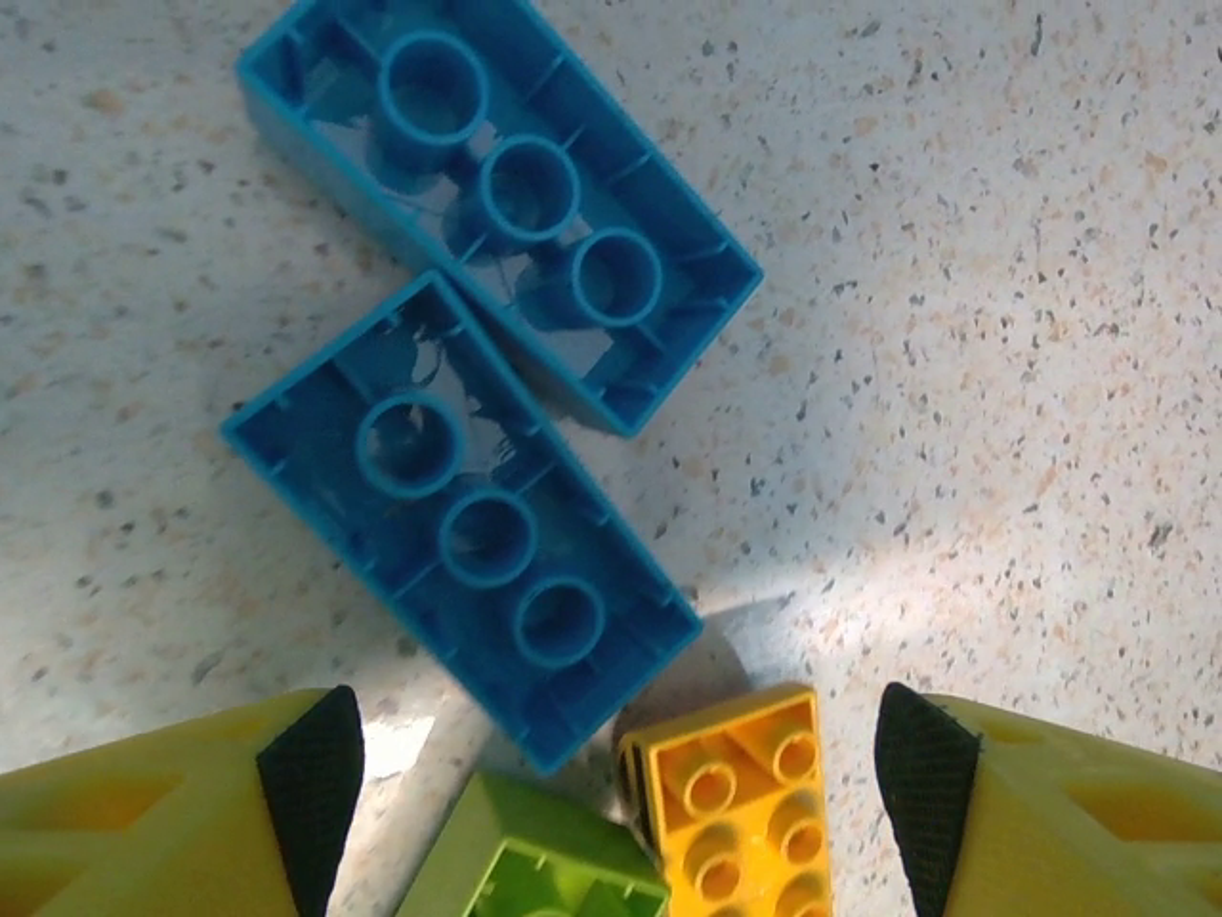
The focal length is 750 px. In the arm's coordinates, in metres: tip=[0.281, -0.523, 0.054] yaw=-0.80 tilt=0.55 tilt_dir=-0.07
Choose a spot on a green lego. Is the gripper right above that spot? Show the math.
Green lego: pixel (520, 851)
Spot straight below the gripper: (579, 686)
Error right in the picture: about -0.009 m
Error up in the picture: about -0.022 m
Picture right, in the arm's axes = (cos(yaw), sin(yaw)) = (cos(-0.80), sin(-0.80)) = (0.697, -0.717)
Picture up, in the arm's axes = (-sin(yaw), cos(yaw)) = (0.717, 0.697)
Move = error right * picture right + error up * picture up = -0.009 * (0.697, -0.717) + (-0.022) * (0.717, 0.697) = (-0.022, -0.009) m
Target = tip + move = (0.281, -0.523) + (-0.022, -0.009) = (0.259, -0.532) m
Distance to move = sqrt((-0.022)^2 + (-0.009)^2) = 0.024 m
Lined up (within 0.02 m)? 0.024 >= 0.02, so no
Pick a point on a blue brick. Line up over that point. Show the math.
Blue brick: pixel (451, 123)
Spot straight below the gripper: (579, 686)
Error right in the picture: about -0.015 m
Error up in the picture: about 0.077 m
Picture right, in the arm's axes = (cos(yaw), sin(yaw)) = (cos(-0.80), sin(-0.80)) = (0.697, -0.717)
Picture up, in the arm's axes = (-sin(yaw), cos(yaw)) = (0.717, 0.697)
Move = error right * picture right + error up * picture up = -0.015 * (0.697, -0.717) + 0.077 * (0.717, 0.697) = (0.045, 0.064) m
Target = tip + move = (0.281, -0.523) + (0.045, 0.064) = (0.326, -0.459) m
Distance to move = sqrt(0.045^2 + 0.064^2) = 0.078 m
Already lined up (within 0.02 m)? 0.078 >= 0.02, so no
